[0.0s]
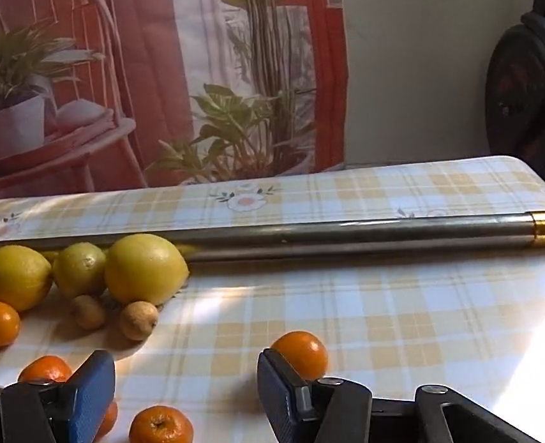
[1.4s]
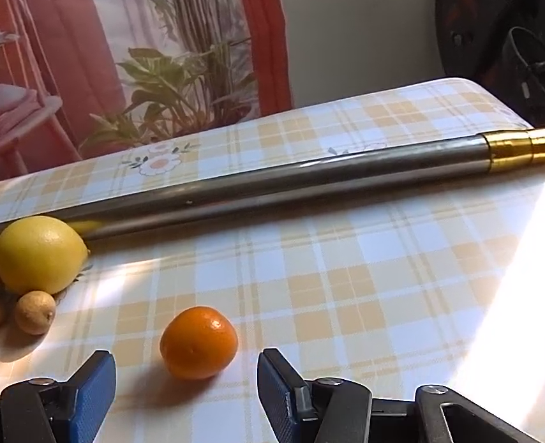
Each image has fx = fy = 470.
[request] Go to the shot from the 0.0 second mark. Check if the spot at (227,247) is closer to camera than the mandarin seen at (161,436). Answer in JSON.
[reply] {"answer": false}
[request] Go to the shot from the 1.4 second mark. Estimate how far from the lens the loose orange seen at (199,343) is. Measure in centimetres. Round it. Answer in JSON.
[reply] {"answer_cm": 22}
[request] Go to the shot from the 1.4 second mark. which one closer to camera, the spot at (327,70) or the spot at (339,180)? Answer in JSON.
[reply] {"answer": "spot at (339,180)"}
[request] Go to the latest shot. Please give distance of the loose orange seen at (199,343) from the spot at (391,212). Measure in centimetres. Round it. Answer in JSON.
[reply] {"answer_cm": 16}
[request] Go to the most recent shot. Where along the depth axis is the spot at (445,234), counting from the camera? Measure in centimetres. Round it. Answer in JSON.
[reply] {"answer_cm": 30}
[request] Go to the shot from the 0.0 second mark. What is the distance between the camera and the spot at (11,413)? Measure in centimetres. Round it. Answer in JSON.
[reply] {"answer_cm": 7}
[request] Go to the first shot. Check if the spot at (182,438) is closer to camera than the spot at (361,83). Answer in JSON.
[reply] {"answer": true}
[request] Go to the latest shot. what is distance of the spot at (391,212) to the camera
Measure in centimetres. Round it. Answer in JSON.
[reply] {"answer_cm": 32}
